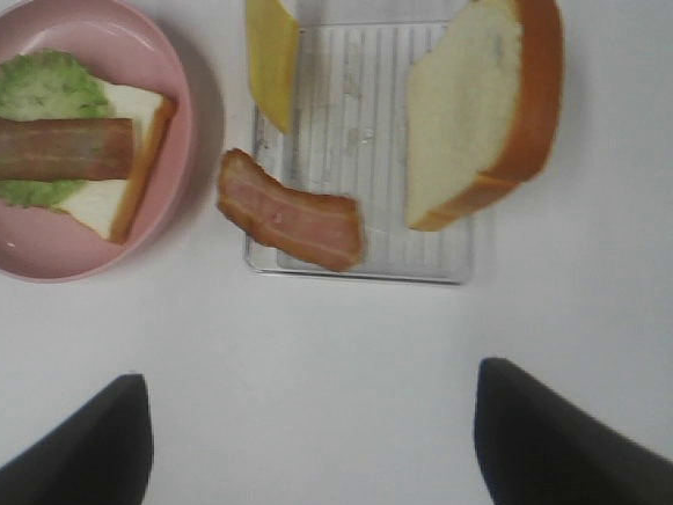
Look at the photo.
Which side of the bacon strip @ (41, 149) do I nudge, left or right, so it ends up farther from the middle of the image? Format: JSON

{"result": "right"}

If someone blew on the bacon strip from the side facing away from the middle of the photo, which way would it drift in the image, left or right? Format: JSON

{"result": "right"}

